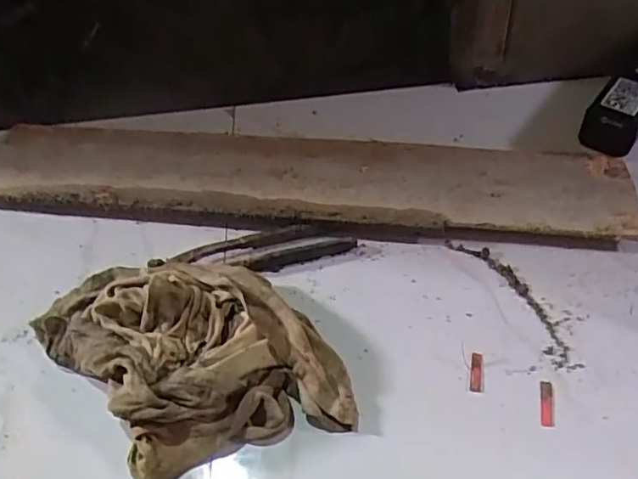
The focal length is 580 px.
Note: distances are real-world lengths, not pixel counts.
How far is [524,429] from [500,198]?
258mm

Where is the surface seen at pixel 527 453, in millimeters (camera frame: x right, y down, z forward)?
(176, 180, 484)

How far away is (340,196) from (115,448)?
352 millimetres

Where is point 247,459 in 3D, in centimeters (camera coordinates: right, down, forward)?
(-6.2, 19.1, 50.3)

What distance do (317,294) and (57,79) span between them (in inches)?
23.65

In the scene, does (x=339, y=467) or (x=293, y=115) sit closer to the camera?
(x=339, y=467)

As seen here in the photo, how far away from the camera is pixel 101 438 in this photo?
0.537 meters

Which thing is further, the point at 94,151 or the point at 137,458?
the point at 94,151

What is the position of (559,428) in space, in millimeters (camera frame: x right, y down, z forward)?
(209, 164, 497)

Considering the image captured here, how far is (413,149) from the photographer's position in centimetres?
73.2

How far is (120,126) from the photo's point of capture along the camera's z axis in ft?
2.644

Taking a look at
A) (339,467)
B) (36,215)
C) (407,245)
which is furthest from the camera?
(36,215)

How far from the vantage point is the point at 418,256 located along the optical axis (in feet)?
2.067

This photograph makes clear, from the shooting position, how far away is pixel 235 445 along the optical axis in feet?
1.682

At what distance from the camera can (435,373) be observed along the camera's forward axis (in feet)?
1.781

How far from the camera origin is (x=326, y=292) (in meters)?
0.610

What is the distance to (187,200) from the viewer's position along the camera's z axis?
27.23 inches

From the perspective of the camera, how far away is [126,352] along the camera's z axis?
1.753 feet

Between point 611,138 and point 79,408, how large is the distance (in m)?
0.649

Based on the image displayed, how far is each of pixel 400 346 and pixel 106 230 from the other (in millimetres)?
378

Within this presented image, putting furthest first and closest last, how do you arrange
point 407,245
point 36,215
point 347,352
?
point 36,215, point 407,245, point 347,352

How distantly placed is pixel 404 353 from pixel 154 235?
1.093 ft
